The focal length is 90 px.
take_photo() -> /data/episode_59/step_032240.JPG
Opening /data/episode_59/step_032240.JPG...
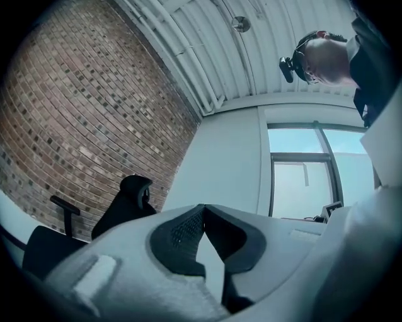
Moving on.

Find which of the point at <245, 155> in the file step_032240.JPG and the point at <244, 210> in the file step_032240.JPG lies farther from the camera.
point at <245, 155> in the file step_032240.JPG
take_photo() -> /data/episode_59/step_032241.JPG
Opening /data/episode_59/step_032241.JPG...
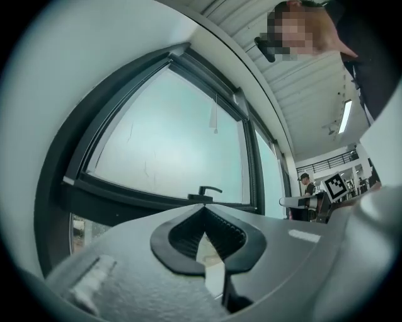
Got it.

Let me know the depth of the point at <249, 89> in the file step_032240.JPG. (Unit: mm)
1223
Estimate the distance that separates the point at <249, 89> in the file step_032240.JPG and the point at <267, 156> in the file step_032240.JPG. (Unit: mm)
1194
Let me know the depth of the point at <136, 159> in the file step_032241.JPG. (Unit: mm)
278
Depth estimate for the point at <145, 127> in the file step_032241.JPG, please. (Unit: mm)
315
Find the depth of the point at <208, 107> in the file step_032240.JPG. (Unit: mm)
1382
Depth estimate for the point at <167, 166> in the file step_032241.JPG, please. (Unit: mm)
337
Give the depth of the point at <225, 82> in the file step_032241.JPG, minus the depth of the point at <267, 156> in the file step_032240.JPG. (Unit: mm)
195
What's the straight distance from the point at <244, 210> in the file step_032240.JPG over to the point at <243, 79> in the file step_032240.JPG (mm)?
1743
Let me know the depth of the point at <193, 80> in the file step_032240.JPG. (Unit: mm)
1039
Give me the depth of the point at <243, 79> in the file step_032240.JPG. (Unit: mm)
1102
